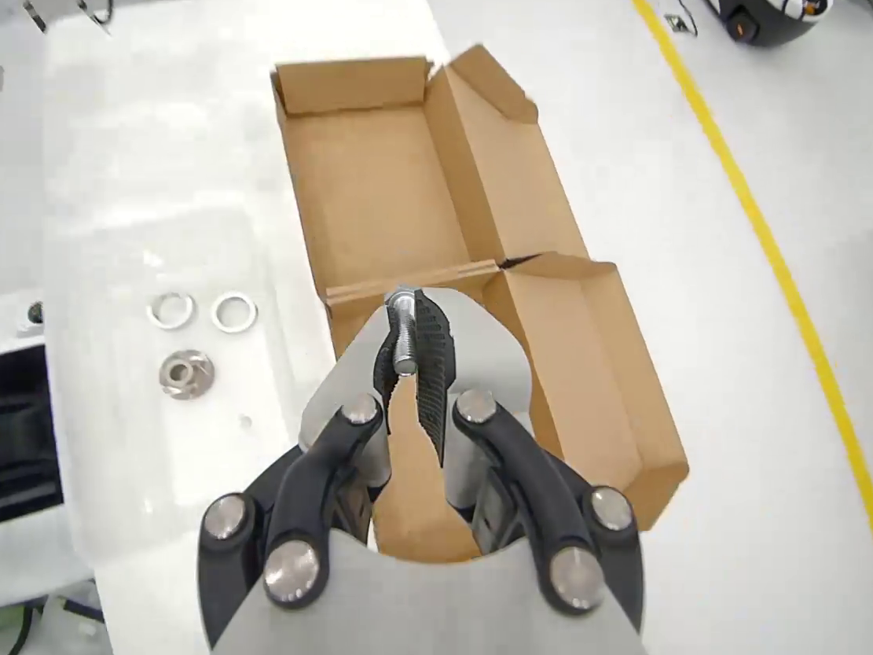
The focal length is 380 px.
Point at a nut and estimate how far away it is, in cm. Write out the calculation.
Location: (184, 373)
Endpoints: (159, 375), (214, 375)
Size in the image = 214 - 159 = 55 px
Real size ~ 5.8 cm
Distance = focal length * real size / size in the image = 380 * 5.8 / 55 = 40.1 cm
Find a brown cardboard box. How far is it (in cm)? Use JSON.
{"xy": [421, 181], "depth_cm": 54.4}
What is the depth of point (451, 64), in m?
0.537
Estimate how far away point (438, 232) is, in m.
0.530
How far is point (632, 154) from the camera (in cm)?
158.6
